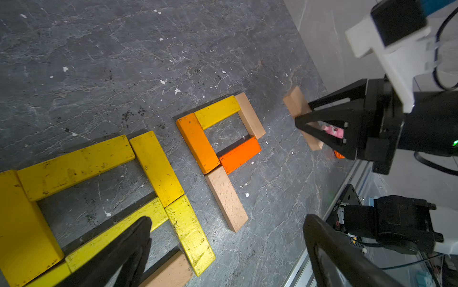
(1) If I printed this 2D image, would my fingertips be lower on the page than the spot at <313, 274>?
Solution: No.
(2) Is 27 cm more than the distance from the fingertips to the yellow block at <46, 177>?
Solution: yes
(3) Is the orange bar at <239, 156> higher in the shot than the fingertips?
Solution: Yes.
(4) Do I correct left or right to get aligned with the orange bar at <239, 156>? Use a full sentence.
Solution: Aligning the TCP with the orange bar at <239, 156> requires a shift to the right.
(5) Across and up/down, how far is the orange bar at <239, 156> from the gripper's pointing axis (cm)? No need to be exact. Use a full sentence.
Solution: The alignment correction needed for the orange bar at <239, 156> in the gripper frame is 2 cm to the right and 6 cm down.
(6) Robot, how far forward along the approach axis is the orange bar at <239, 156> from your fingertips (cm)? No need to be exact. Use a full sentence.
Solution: Counting only the direction the gripper points, the orange bar at <239, 156> is ahead of the jaw tips by 17 cm.
